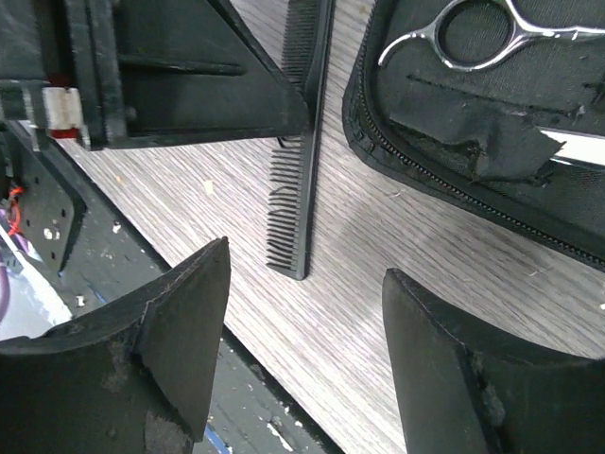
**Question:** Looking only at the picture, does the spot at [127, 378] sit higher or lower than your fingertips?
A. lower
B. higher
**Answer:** A

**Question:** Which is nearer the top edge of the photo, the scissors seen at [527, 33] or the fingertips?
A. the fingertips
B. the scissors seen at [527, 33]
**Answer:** B

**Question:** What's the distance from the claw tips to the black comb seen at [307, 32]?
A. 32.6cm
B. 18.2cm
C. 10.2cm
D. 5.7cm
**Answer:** C

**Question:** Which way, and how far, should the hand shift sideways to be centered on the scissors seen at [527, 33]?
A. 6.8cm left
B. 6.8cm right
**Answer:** B

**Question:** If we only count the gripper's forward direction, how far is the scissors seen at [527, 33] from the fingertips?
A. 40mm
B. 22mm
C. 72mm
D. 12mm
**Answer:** A

